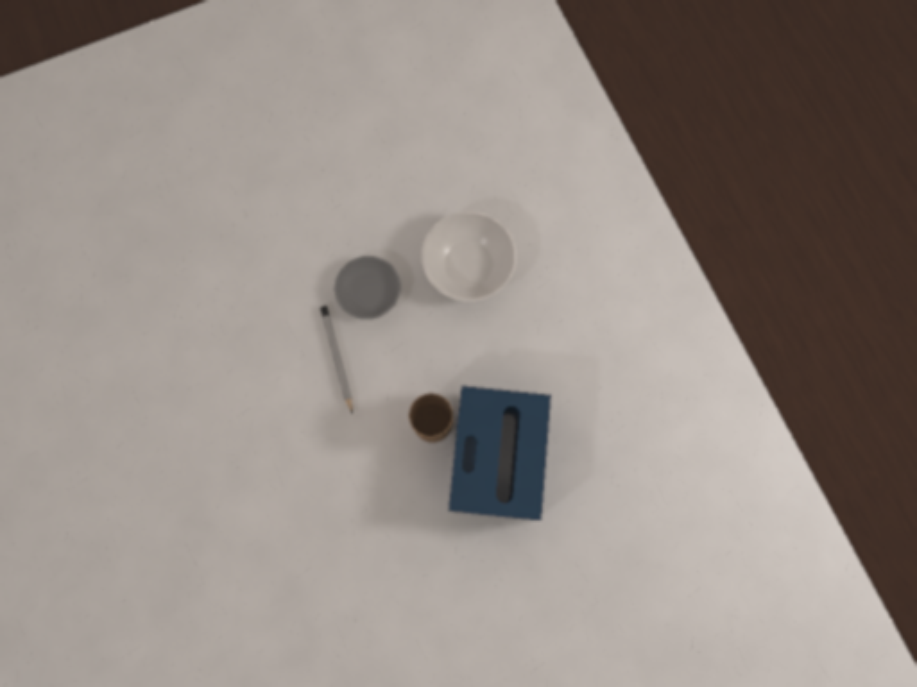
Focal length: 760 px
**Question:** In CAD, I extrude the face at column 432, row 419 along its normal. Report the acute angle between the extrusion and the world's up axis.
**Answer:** roughly 0°

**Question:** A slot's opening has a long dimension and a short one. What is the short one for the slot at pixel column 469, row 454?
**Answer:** roughly 1.3 centimeters

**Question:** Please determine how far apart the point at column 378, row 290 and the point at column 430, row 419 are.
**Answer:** roughly 16.3 centimeters

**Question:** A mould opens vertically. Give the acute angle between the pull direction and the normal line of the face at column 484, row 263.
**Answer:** roughly 3°

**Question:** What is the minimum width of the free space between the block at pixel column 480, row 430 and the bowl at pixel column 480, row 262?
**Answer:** roughly 10.1 centimeters

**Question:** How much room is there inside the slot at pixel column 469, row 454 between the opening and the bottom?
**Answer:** roughly 1.0 centimeters

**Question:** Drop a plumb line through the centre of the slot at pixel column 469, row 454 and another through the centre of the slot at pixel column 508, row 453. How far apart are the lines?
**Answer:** roughly 4.0 centimeters

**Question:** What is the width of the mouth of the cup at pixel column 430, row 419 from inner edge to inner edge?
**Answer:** roughly 4.4 centimeters

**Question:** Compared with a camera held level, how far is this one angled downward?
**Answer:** roughly 77°

